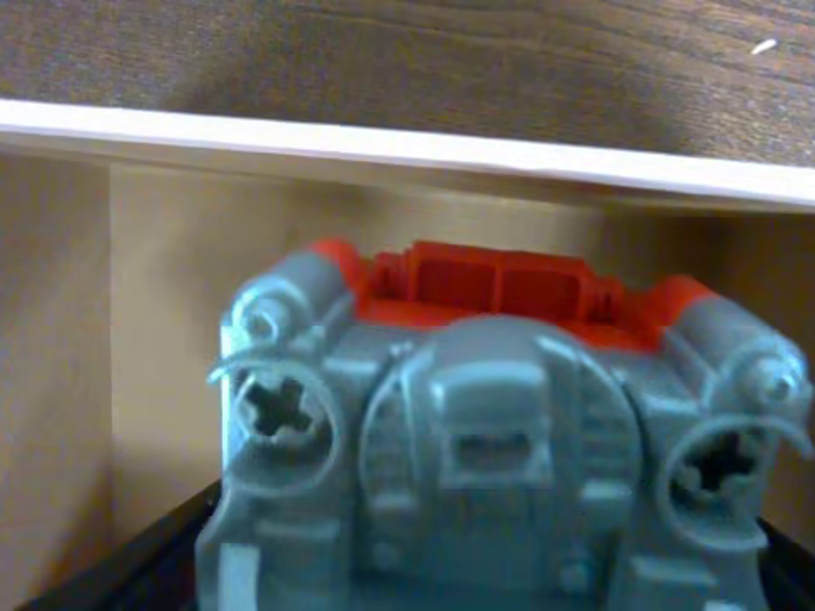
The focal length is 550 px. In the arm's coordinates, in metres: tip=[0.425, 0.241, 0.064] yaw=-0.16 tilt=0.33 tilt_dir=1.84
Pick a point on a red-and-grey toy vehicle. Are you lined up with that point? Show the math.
Red-and-grey toy vehicle: at (510, 423)
Spot straight below the gripper: (442, 505)
Gap right in the picture ≈ 0.012 m
Gap up in the picture ≈ 0.024 m
Picture right, in the arm's axes = (cos(yaw), sin(yaw)) = (cos(-0.16), sin(-0.16)) = (0.987, -0.159)
Picture up, in the arm's axes = (-sin(yaw), cos(yaw)) = (0.159, 0.987)
Move = gap right × picture right + gap up × picture up = 0.012 × (0.987, -0.159) + 0.024 × (0.159, 0.987) = (0.016, 0.022) m
New position = tip + move = (0.425, 0.241) + (0.016, 0.022) = (0.441, 0.263) m
Distance to move = √(0.016² + 0.022²) = 0.027 m
Lined up (within 0.02 m)? 0.027 ≥ 0.02, so no
